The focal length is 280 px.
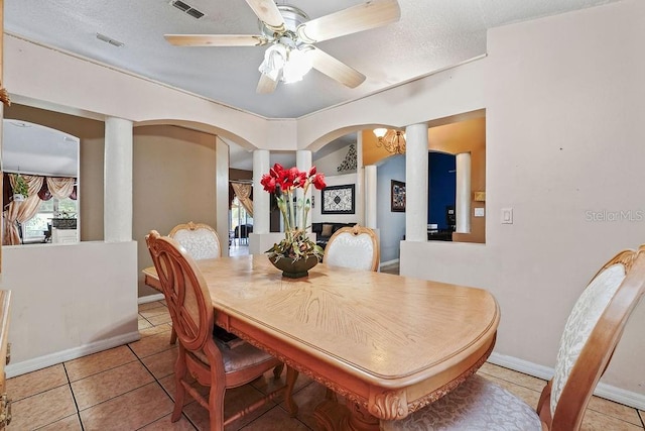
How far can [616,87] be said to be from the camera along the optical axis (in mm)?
1800

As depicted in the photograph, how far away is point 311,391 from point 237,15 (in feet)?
9.10

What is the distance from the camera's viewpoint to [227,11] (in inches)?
85.0

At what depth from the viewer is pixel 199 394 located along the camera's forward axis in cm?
141

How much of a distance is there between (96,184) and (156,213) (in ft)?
2.38

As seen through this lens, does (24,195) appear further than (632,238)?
Yes

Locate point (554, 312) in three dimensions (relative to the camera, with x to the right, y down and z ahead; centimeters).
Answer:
(163, 68, 200)

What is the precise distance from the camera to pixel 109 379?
1.97 meters

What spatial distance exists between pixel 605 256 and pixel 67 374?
3744 mm

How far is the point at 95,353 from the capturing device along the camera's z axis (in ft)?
7.59

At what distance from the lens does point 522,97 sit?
6.93 feet

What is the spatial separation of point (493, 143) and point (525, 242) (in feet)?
2.61

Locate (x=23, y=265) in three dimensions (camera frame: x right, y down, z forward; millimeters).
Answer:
(-2158, 364, 2051)

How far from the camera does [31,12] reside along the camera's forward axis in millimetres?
2156

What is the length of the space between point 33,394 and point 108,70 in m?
2.43

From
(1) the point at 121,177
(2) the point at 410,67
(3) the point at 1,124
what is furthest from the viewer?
(2) the point at 410,67

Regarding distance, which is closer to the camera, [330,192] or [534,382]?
[534,382]

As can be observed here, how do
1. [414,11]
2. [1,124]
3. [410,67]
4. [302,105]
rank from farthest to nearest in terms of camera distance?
[302,105], [410,67], [414,11], [1,124]

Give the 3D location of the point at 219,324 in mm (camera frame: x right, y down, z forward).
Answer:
(-428, 451, 1177)

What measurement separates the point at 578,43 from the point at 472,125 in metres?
2.35

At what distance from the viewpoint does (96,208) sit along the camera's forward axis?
336 centimetres

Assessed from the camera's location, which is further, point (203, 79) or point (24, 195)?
point (24, 195)

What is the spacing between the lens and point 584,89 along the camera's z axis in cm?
189
